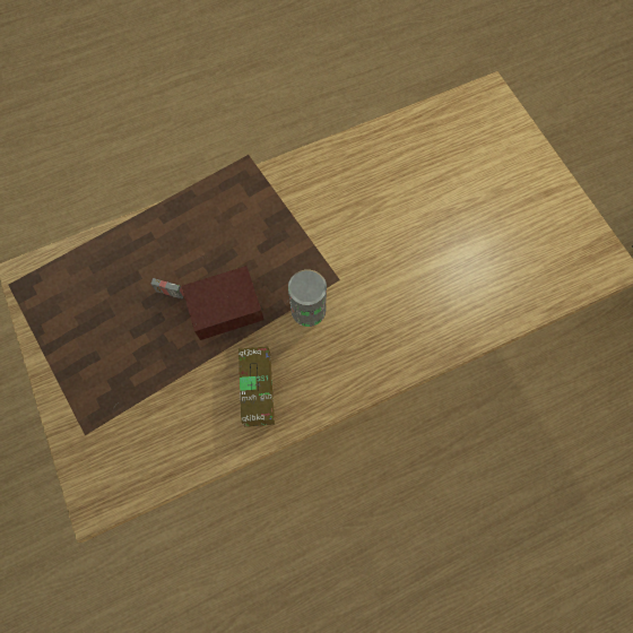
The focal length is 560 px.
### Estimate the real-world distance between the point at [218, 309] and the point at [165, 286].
about 11.7 centimetres

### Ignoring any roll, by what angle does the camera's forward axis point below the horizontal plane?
about 70 deg

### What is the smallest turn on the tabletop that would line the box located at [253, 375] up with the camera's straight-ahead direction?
about 4 deg

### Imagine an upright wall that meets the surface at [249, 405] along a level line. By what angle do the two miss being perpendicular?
about 0 deg

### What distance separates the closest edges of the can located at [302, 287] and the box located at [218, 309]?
about 5.3 centimetres

